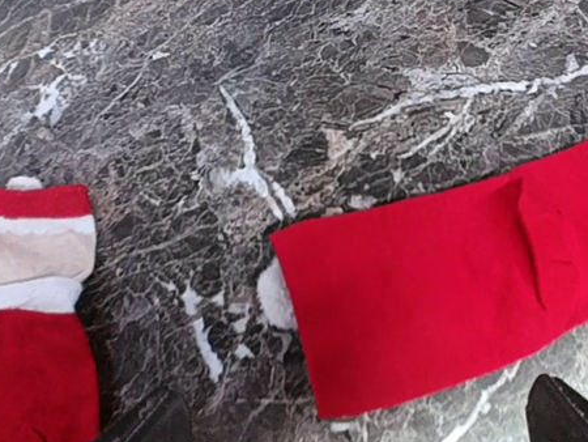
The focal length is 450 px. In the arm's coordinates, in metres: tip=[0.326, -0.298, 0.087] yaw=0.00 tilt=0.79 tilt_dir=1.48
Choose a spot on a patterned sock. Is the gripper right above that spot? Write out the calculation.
Patterned sock: pixel (25, 245)
Going straight down, the gripper lands at: (342, 382)
Gap right in the image ≈ -0.142 m
Gap up in the image ≈ 0.047 m
Image right, in the arm's axes = (cos(yaw), sin(yaw)) = (cos(0.00), sin(0.00)) = (1.000, 0.000)
Image up, in the arm's axes = (-sin(yaw), cos(yaw)) = (0.000, 1.000)
Move = gap right * image right + gap up * image up = -0.142 * (1.000, 0.000) + 0.047 * (0.000, 1.000) = (-0.142, 0.047) m
Goal = tip + move = (0.326, -0.298) + (-0.142, 0.047) = (0.184, -0.251) m
Distance to move = sqrt((-0.142)^2 + 0.047^2) = 0.150 m
Lined up (within 0.02 m)? 0.150 >= 0.02, so no
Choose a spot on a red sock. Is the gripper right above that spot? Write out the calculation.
Red sock: pixel (426, 293)
Going straight down, the gripper lands at: (342, 382)
Gap right in the image ≈ 0.034 m
Gap up in the image ≈ 0.033 m
Image right, in the arm's axes = (cos(yaw), sin(yaw)) = (cos(0.00), sin(0.00)) = (1.000, 0.000)
Image up, in the arm's axes = (-sin(yaw), cos(yaw)) = (0.000, 1.000)
Move = gap right * image right + gap up * image up = 0.034 * (1.000, 0.000) + 0.033 * (0.000, 1.000) = (0.034, 0.033) m
Goal = tip + move = (0.326, -0.298) + (0.034, 0.033) = (0.360, -0.265) m
Distance to move = sqrt(0.034^2 + 0.033^2) = 0.047 m
Lined up (within 0.02 m)? 0.047 >= 0.02, so no
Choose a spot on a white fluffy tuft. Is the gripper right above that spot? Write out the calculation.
White fluffy tuft: pixel (272, 289)
Going straight down, the gripper lands at: (342, 382)
Gap right in the image ≈ -0.027 m
Gap up in the image ≈ 0.036 m
Image right, in the arm's axes = (cos(yaw), sin(yaw)) = (cos(0.00), sin(0.00)) = (1.000, 0.000)
Image up, in the arm's axes = (-sin(yaw), cos(yaw)) = (0.000, 1.000)
Move = gap right * image right + gap up * image up = -0.027 * (1.000, 0.000) + 0.036 * (0.000, 1.000) = (-0.027, 0.036) m
Goal = tip + move = (0.326, -0.298) + (-0.027, 0.036) = (0.299, -0.262) m
Distance to move = sqrt((-0.027)^2 + 0.036^2) = 0.045 m
Lined up (within 0.02 m)? 0.045 >= 0.02, so no
